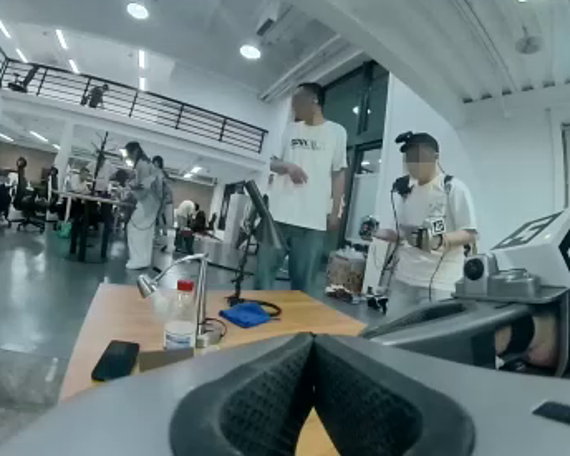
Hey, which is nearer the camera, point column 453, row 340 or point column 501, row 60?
Point column 453, row 340 is closest.

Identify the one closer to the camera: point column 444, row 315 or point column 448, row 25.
That would be point column 444, row 315.

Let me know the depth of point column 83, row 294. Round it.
1.9 m.

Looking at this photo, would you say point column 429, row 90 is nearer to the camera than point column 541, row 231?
no

